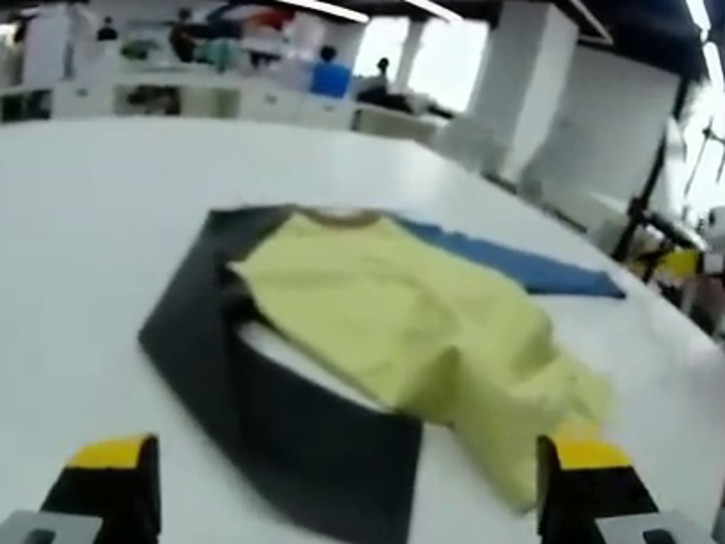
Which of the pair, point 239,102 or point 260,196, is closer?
point 260,196

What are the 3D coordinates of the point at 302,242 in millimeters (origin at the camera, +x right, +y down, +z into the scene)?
(-59, -29, 373)

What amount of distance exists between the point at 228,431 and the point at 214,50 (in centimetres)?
572.4

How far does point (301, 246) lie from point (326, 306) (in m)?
0.097

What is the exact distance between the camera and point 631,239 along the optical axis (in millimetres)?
859

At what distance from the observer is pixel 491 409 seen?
7.92 inches

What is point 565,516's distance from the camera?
0.217 feet

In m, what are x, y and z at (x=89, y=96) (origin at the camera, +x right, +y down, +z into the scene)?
(-1.442, -0.954, 1.466)

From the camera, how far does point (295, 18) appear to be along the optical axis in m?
5.109

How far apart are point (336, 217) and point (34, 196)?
1.274ft

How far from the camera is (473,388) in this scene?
8.19 inches

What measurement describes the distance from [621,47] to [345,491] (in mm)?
5469

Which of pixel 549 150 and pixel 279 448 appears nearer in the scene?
pixel 279 448

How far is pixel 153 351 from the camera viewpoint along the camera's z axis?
20.3 centimetres

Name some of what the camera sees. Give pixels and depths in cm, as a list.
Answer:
- flat dark-grey template sheet [276,413]: 19.7 cm

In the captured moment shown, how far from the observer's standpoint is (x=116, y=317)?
22.3cm

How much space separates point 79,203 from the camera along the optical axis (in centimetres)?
34.0

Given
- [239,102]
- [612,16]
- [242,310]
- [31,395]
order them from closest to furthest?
[31,395], [242,310], [239,102], [612,16]
